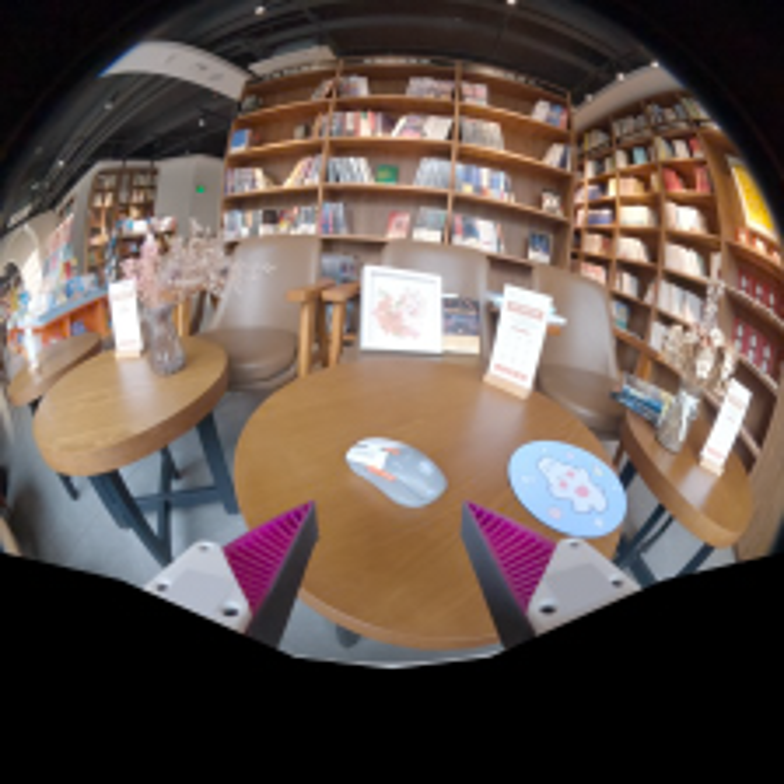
The width across the pale grey mouse works out to 6 cm.
